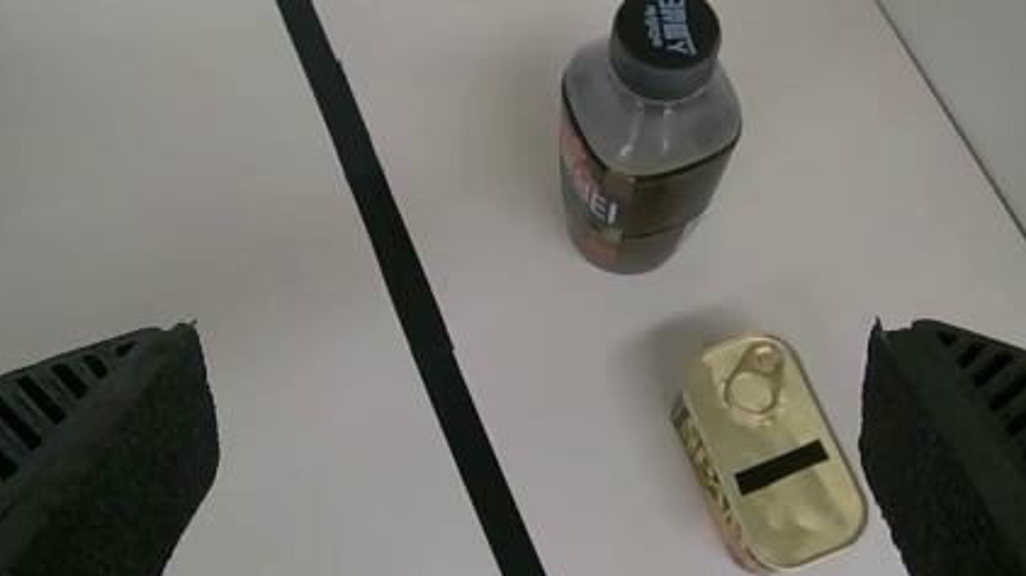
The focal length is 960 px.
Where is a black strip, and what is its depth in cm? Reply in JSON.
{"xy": [407, 285], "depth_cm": 47.4}
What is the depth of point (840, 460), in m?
0.41
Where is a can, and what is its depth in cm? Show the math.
Position in the image: (781, 487)
Endpoints: (711, 348), (815, 560)
Size in pixels = sqrt((815 - 711)**2 + (560 - 348)**2) = 236 px
Real size ~ 9.9 cm
Distance from the camera = focal length * real size / size in pixels = 960 * 9.9 / 236 = 40.3 cm
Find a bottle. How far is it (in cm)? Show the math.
Position in the image: (650, 108)
Endpoints: (562, 130), (740, 130)
Size in pixels = 740 - 562 = 178 px
Real size ~ 7.2 cm
Distance from the camera = focal length * real size / size in pixels = 960 * 7.2 / 178 = 38.8 cm
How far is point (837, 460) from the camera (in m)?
0.41
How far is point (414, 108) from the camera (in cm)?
51.1
